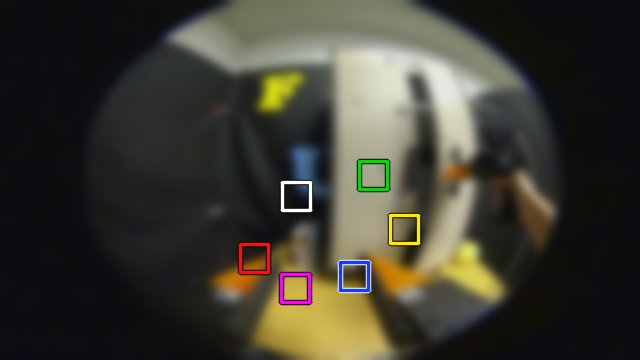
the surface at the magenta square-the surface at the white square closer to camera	surface at the magenta square
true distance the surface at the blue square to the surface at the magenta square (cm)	26.9
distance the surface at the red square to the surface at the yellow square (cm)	106.6
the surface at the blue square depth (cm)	59.2
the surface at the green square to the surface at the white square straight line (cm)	58.6
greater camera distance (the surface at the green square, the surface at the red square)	surface at the red square
